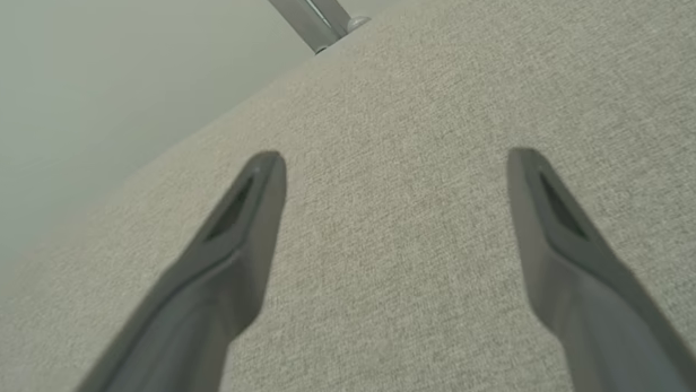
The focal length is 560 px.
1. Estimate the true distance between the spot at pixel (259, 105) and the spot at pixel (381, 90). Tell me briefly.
About 13.3 cm.
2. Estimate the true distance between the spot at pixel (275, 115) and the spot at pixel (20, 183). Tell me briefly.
About 63.9 cm.
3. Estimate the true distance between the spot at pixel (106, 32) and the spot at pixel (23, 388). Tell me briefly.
About 46.7 cm.
